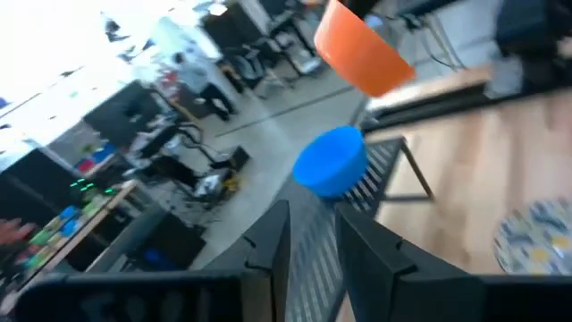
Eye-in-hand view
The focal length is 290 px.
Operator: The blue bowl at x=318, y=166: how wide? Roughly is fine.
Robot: Something like 11 cm.
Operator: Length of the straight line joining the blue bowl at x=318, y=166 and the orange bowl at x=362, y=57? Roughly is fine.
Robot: Somewhere around 23 cm.
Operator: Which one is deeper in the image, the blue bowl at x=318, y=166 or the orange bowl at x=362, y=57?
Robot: the blue bowl
